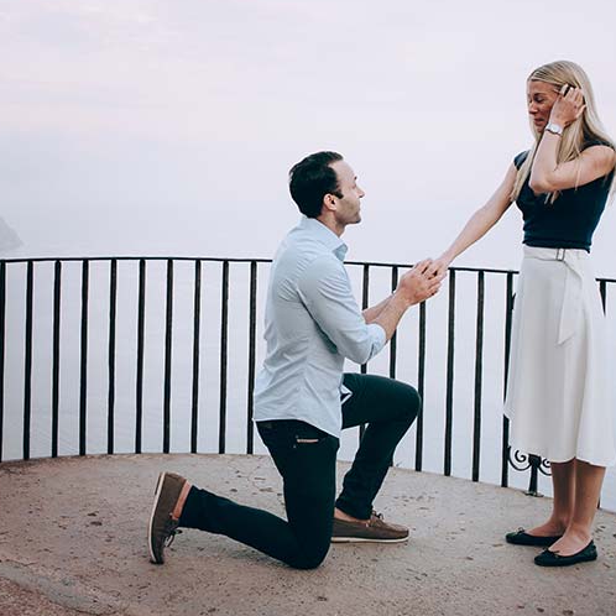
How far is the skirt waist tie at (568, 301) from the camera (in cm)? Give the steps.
Endpoints: (538, 248), (571, 340)
Actual size ≈ 36.1 cm
Size in the image = √((571 - 538)² + (340 - 248)²) = 98 px
Focal length ≈ 880 px
Depth = focal length · actual size / size in the image = 880 · 36.1 / 98 = 324.2 cm
